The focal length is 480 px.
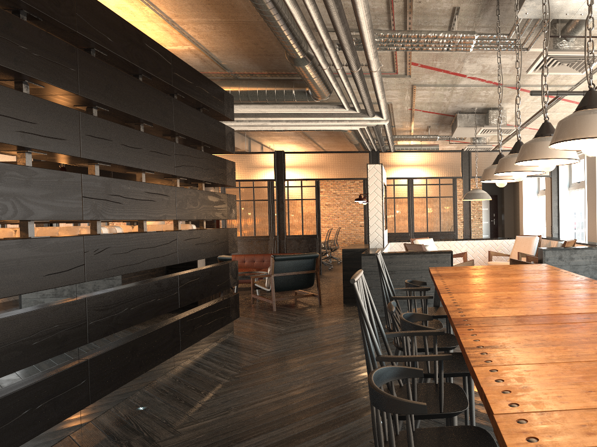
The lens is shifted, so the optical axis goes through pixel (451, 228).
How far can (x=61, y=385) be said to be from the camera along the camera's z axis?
2.79 meters

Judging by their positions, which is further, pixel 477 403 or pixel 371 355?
pixel 477 403

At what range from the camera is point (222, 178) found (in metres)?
5.29

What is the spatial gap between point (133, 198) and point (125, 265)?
0.50 metres

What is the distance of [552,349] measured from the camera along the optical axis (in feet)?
5.58

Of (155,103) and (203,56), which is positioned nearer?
(155,103)

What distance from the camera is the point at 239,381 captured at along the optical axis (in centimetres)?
384

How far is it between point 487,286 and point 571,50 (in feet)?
8.09

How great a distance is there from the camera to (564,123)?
197 centimetres

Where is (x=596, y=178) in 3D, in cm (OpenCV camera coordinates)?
(259, -90, 875)

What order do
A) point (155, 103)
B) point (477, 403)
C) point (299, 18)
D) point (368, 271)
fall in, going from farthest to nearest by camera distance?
point (368, 271) > point (155, 103) > point (299, 18) > point (477, 403)

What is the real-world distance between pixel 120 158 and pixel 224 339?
2501 millimetres

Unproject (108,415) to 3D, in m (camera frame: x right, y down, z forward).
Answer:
(-2.28, 1.24, 3.21)

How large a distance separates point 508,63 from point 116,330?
4699 mm

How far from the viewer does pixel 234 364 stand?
4.30 metres

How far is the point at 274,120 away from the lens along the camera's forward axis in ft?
23.4

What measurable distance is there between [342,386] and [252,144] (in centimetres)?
830

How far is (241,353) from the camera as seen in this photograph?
15.3 feet

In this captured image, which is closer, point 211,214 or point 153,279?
point 153,279

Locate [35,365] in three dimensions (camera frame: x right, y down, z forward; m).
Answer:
(-2.29, 0.75, 2.67)

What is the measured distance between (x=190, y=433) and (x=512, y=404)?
100 inches

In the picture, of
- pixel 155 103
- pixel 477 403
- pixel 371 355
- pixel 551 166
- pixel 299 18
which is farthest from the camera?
pixel 155 103

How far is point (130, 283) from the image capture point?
360cm
